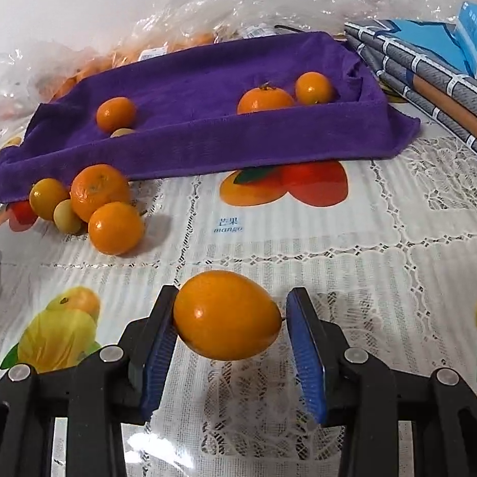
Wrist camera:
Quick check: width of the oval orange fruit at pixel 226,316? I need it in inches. Roughly 1.5 in.
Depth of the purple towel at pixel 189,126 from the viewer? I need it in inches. Somewhere near 8.1 in.
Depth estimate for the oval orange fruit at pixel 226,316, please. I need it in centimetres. The oval orange fruit at pixel 226,316 sits about 9.7 cm away.
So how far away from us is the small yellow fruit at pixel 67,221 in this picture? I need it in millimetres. The small yellow fruit at pixel 67,221 sits about 197 mm away.
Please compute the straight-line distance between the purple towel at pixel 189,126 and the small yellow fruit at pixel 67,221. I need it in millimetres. ~107 mm
